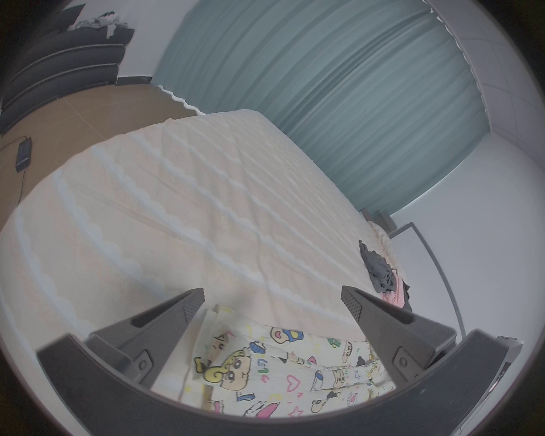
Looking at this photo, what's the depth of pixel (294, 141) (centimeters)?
approximately 131.7 cm
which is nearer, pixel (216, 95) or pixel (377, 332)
pixel (377, 332)
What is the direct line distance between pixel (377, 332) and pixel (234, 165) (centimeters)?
approximately 35.5 cm
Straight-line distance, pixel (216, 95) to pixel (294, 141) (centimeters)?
approximately 89.4 cm
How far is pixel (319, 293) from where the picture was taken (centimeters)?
approximately 27.2 cm
